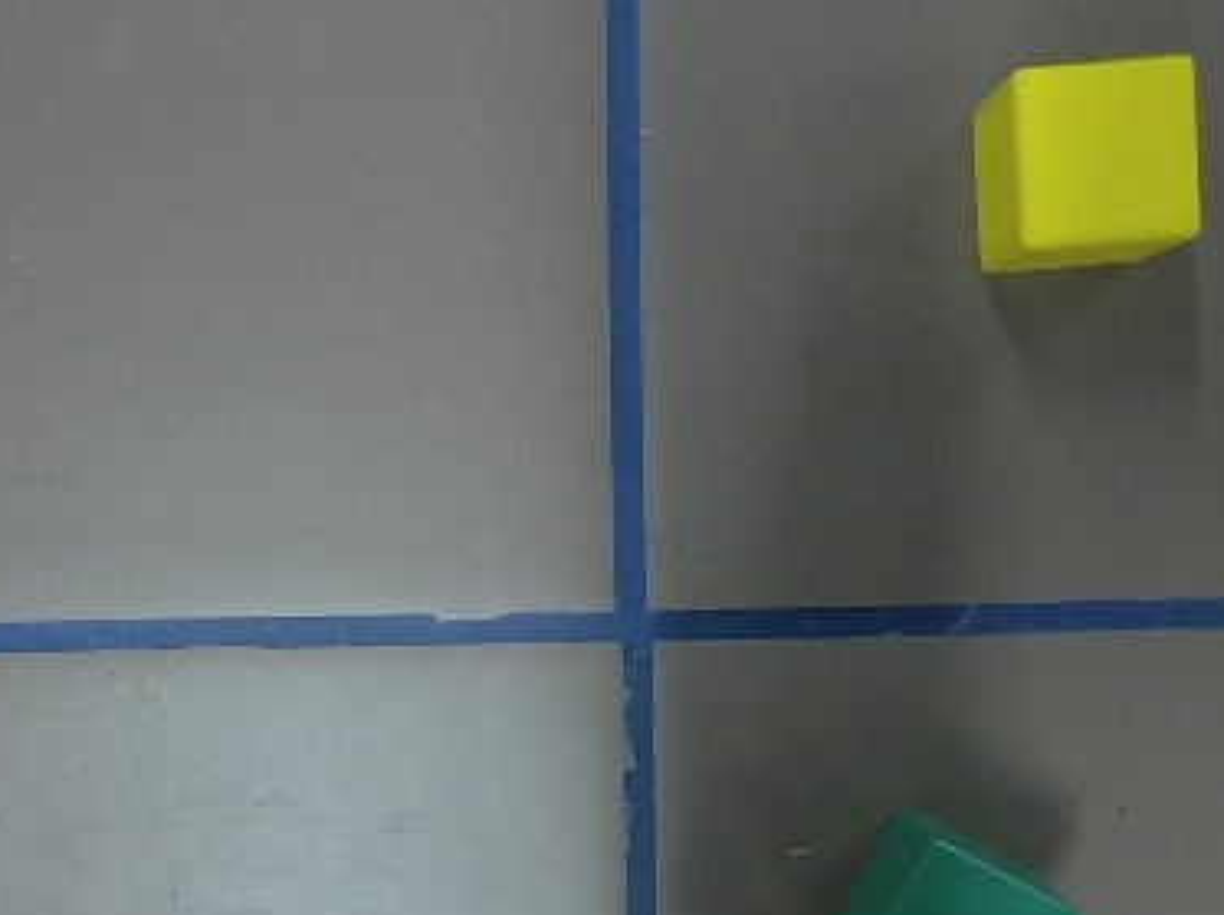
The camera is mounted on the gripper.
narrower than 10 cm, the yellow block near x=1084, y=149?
Yes
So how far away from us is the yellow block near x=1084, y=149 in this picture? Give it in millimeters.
414 mm
